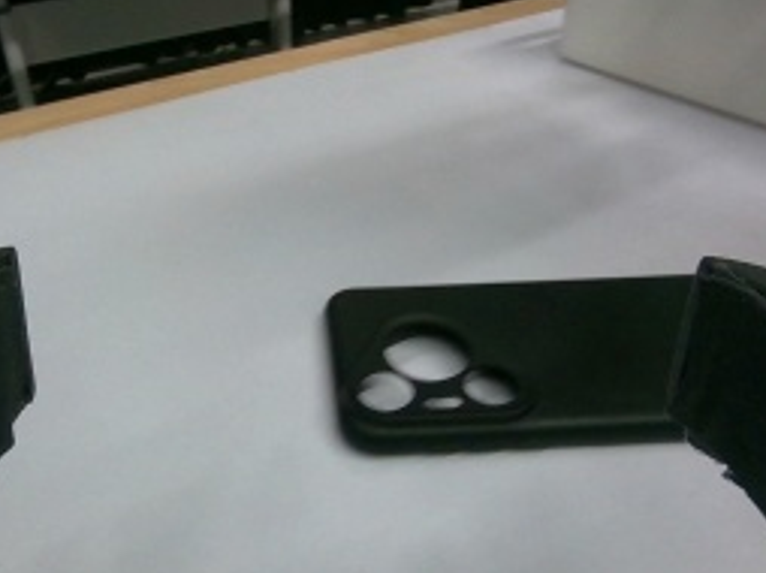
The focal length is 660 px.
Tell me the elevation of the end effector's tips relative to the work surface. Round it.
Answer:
The drop is 0.10 metres.
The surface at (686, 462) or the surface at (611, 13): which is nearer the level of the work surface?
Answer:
It's the surface at (686, 462).
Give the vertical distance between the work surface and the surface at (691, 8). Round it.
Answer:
It's 0.06 metres up.
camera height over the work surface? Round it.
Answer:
The camera is at 0.17 metres.
